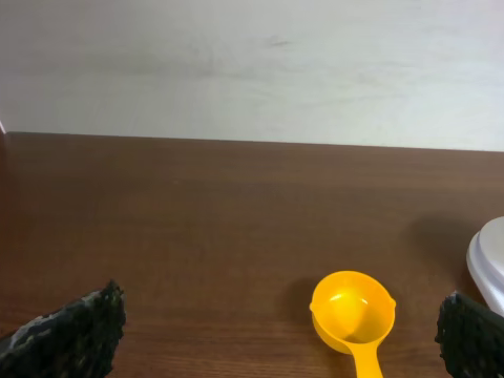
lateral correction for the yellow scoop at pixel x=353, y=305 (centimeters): 5.7 to the right
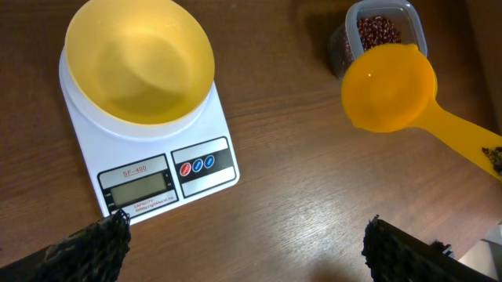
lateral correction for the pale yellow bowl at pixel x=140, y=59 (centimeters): 11.2 to the left
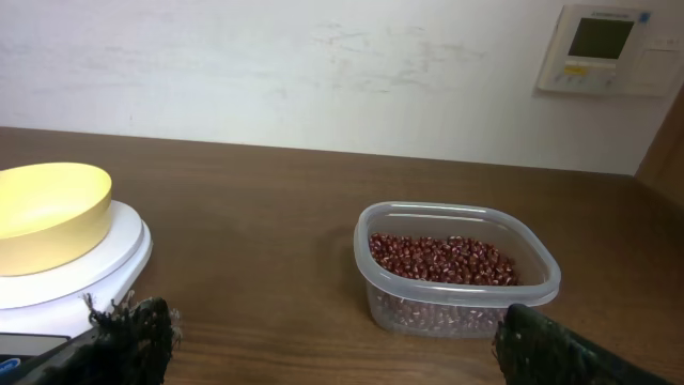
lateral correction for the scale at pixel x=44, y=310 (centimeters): 22.5 to the left
